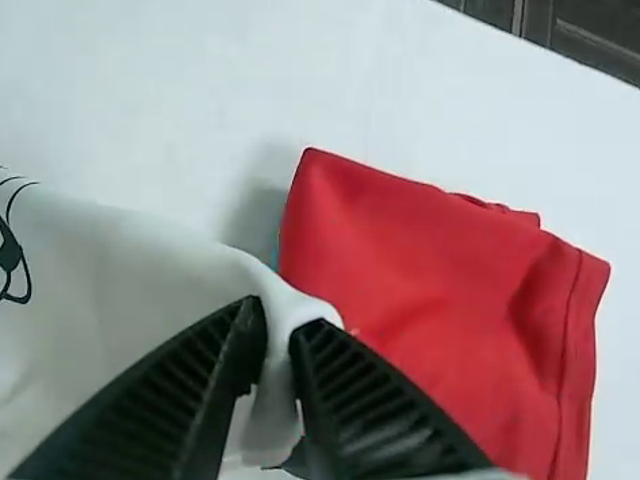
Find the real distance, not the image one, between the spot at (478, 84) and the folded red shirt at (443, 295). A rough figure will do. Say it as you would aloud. Nineteen centimetres
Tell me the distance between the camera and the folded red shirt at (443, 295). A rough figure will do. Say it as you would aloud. Thirty-two centimetres
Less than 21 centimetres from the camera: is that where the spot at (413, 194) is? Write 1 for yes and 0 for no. 0
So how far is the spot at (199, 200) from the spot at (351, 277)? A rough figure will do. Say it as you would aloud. Ten centimetres
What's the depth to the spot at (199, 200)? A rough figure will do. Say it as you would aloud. Thirty-five centimetres
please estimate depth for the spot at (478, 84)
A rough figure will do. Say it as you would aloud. Forty-three centimetres
